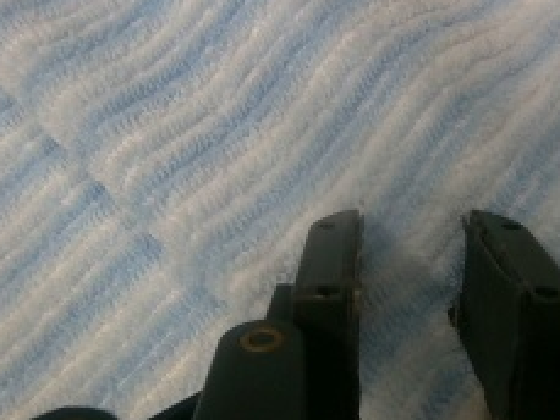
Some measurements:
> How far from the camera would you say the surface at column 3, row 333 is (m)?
That's 0.106 metres.
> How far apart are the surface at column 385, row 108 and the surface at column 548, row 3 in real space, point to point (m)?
That's roughly 0.049 metres.
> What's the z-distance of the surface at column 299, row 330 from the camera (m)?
The depth is 0.073 metres.
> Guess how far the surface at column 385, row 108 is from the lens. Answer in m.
That's 0.110 metres.
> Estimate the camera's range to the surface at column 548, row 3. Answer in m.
Estimated at 0.117 metres.
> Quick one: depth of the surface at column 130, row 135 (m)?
Roughly 0.121 metres.
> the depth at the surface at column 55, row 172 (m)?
Approximately 0.124 metres.
